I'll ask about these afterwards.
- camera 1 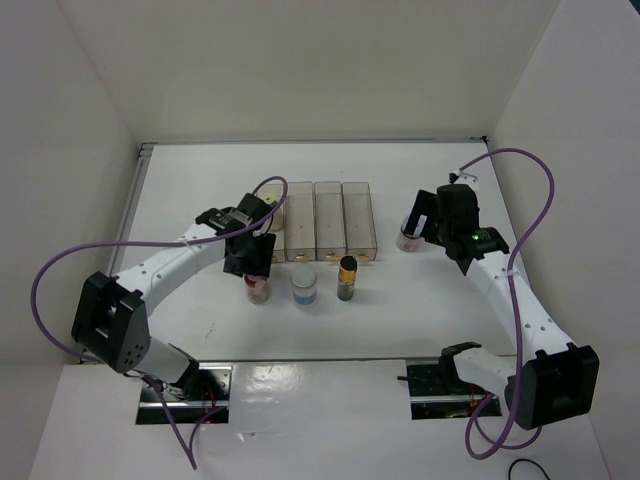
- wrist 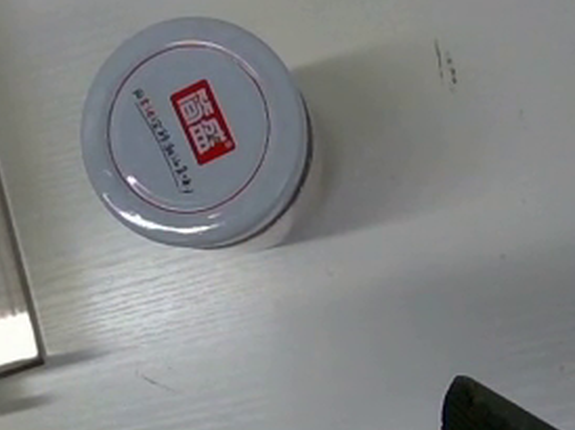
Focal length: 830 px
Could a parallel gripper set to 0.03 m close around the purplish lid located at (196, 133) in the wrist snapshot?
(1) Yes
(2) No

2

